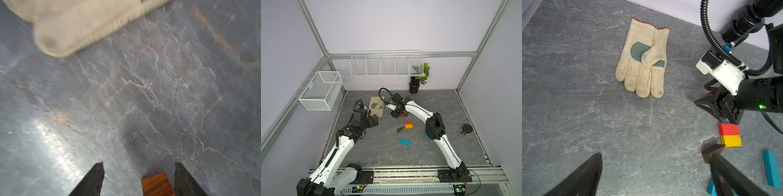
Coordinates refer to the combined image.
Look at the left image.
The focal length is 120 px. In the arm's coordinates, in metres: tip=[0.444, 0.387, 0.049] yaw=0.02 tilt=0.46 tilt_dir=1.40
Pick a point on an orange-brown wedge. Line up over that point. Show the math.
Orange-brown wedge: at (158, 191)
Going straight down, the gripper lands at: (133, 154)
Gap right in the image ~ 0.021 m
Gap up in the image ~ -0.026 m
Image right, in the arm's axes = (cos(yaw), sin(yaw)) = (cos(0.02), sin(0.02)) = (1.000, 0.020)
Image up, in the arm's axes = (-sin(yaw), cos(yaw)) = (-0.020, 1.000)
Move = gap right * image right + gap up * image up = 0.021 * (1.000, 0.020) + (-0.026) * (-0.020, 1.000) = (0.022, -0.026) m
Target = tip + move = (0.444, 0.387) + (0.022, -0.026) = (0.466, 0.361) m
Distance to move = sqrt(0.022**2 + (-0.026)**2) = 0.034 m
Lined up before moving (within 0.02 m)? 0.034 >= 0.02, so no
